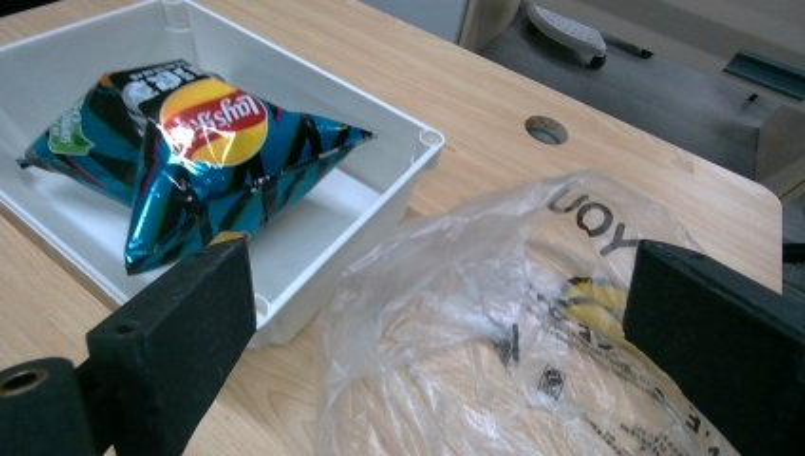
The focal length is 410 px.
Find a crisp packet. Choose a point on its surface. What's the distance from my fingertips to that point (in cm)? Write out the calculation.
Where the fingertips would meet: pixel (434, 251), depth ~ 11.2 cm
Crisp packet: pixel (238, 154), depth ~ 23.8 cm
Ahead = object depth - fingertip depth = 23.8 - 11.2 = 12.6 cm
Right of the fingertips ~ -10.3 cm
Down from the fingertips ~ -4.9 cm
Distance = sqrt(ahead**2 + right**2 + down**2) = sqrt(12.6**2 + (-10.3)**2 + (-4.9)**2) = 17.0 cm
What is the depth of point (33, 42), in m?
0.300
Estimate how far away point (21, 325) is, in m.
0.255
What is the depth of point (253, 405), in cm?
24.7
